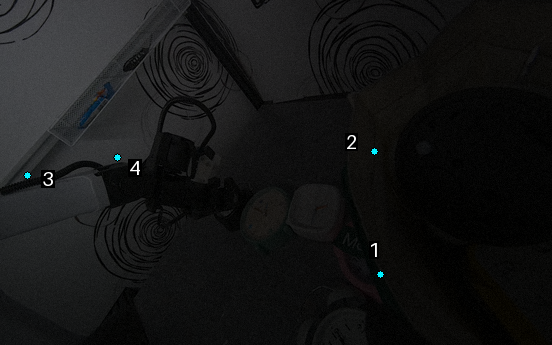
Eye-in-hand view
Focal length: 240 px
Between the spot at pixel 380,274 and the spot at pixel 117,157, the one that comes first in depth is the spot at pixel 380,274.
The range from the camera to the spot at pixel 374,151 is 230mm.
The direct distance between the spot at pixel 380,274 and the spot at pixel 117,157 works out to 703mm.
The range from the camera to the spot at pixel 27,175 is 495mm.
